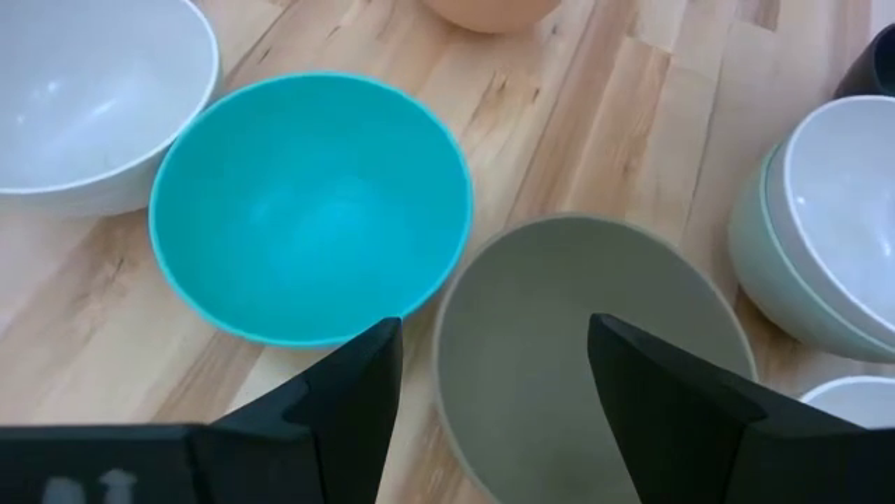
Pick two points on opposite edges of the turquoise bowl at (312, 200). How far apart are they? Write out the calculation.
Actual span ~ 15.0 cm
Edge pixels: (163, 271), (457, 144)
Span in pixels = sqrt((457 - 163)**2 + (271 - 144)**2) = 320 px
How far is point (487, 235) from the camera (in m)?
0.30
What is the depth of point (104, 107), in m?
0.29
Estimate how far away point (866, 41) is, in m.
0.43
